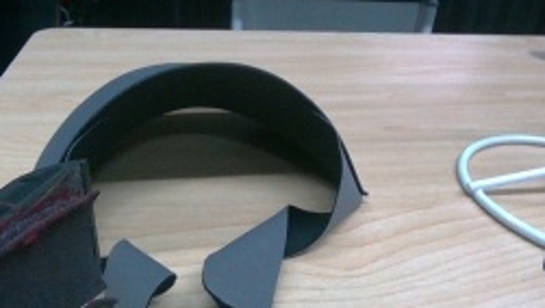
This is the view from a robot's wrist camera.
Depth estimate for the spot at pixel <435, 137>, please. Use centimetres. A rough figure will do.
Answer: 32 cm.
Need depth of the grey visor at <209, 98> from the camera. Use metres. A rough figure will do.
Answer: 0.24 m.
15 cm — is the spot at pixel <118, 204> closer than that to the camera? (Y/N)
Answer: N.
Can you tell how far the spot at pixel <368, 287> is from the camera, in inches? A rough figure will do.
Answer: 8 in.
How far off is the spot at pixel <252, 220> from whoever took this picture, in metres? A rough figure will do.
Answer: 0.23 m.
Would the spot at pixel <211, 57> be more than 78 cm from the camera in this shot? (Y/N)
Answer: N.
